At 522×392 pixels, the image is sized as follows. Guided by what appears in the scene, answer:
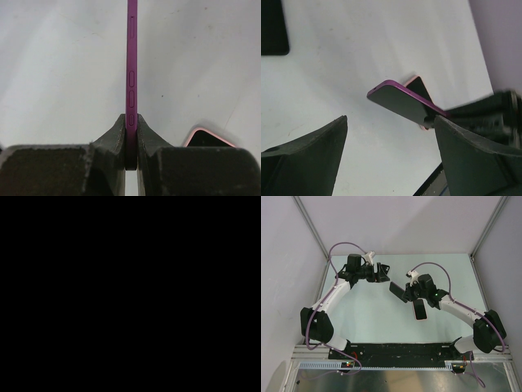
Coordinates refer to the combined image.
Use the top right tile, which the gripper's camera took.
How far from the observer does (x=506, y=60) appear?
659 millimetres

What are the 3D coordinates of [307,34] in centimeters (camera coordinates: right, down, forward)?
(-15.6, -11.6, 29.5)

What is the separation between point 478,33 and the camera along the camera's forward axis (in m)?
0.666

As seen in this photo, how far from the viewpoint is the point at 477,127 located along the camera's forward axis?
0.210 meters

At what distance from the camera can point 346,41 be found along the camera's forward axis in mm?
338

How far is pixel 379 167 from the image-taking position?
37.1 cm

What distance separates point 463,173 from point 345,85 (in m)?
0.288

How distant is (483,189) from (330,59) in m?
0.318

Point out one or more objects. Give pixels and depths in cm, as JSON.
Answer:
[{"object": "phone", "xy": [398, 100], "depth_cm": 23.3}]

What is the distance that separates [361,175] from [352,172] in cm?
2.1

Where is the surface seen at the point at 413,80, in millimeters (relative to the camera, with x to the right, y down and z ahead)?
(56, -46, 424)

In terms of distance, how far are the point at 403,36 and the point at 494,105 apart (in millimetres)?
298

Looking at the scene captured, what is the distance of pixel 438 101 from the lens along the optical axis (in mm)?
497

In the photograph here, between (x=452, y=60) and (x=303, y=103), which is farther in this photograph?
(x=452, y=60)

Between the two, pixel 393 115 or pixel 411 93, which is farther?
pixel 393 115

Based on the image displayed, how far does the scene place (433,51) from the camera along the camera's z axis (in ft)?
1.611

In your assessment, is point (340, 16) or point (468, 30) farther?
point (468, 30)

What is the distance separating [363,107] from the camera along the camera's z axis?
35.4cm
